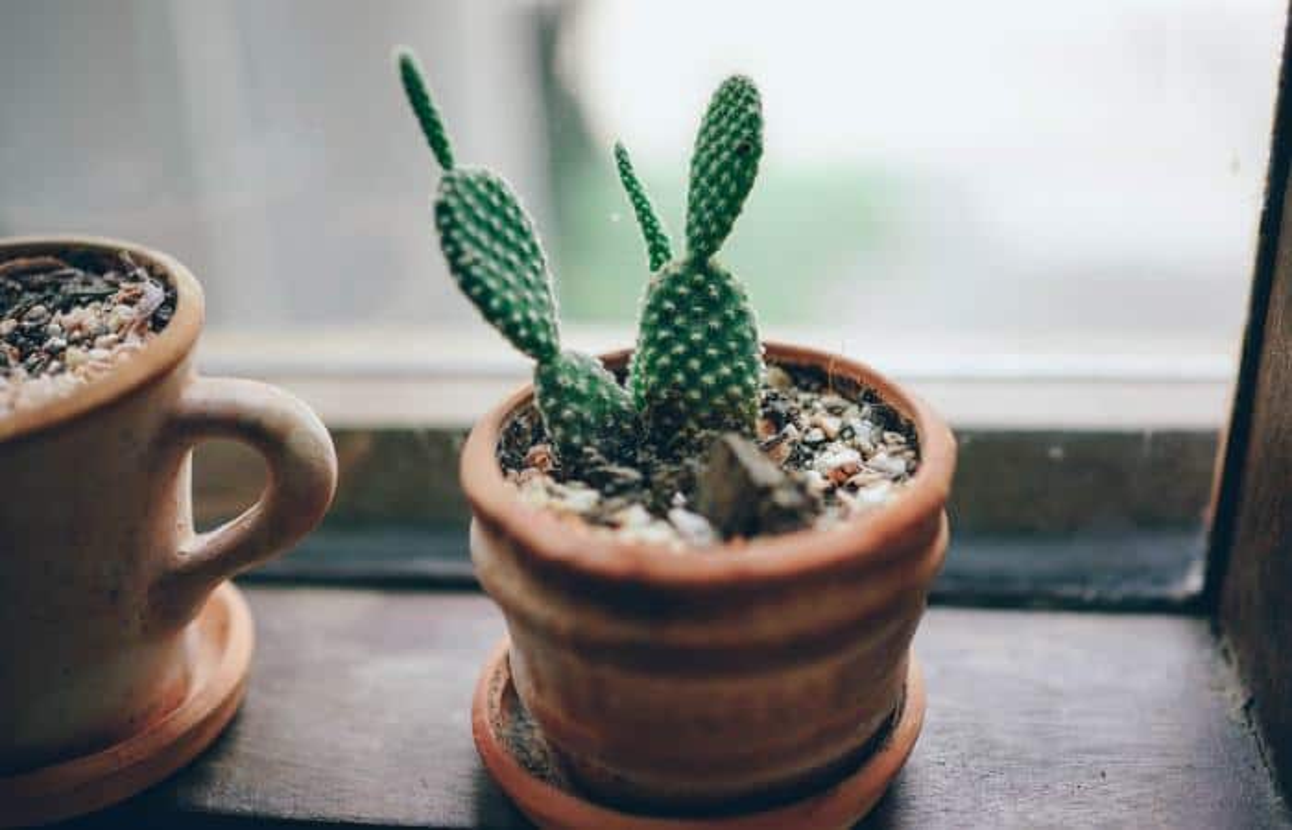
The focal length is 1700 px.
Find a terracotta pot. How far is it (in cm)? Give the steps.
Pixel: (713, 629)
Endpoints: (514, 652), (923, 604)
Apparent size = sqrt((923 - 514)**2 + (652 - 604)**2) = 412 px
Physical size ~ 7.9 cm
Distance from the camera = focal length * physical size / apparent size = 1700 * 7.9 / 412 = 32.6 cm
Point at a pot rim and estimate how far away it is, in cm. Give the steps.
Pixel: (726, 556)
Endpoints: (478, 519), (947, 486)
Apparent size = sqrt((947 - 478)**2 + (519 - 486)**2) = 470 px
Physical size ~ 8.9 cm
Distance from the camera = focal length * physical size / apparent size = 1700 * 8.9 / 470 = 32.2 cm
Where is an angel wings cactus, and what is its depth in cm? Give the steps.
Pixel: (678, 297)
Endpoints: (397, 61), (752, 419)
Apparent size = sqrt((752 - 397)**2 + (419 - 61)**2) = 504 px
Physical size ~ 10.6 cm
Distance from the camera = focal length * physical size / apparent size = 1700 * 10.6 / 504 = 35.8 cm
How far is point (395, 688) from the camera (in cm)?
42.2
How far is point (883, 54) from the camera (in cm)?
46.1
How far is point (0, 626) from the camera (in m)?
0.346
